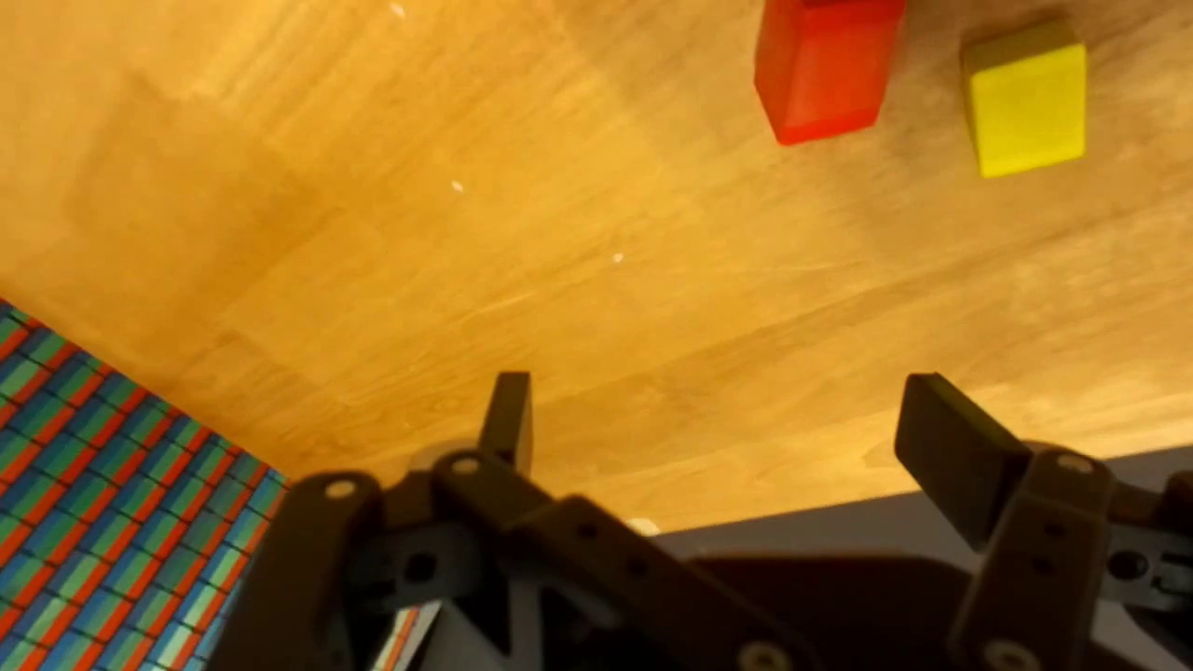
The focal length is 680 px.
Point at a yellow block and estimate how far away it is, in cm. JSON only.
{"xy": [1025, 68], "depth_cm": 19.4}
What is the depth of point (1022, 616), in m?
0.07
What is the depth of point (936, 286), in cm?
27.9
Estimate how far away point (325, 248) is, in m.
0.35
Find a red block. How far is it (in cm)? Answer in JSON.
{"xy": [826, 38], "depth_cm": 18.5}
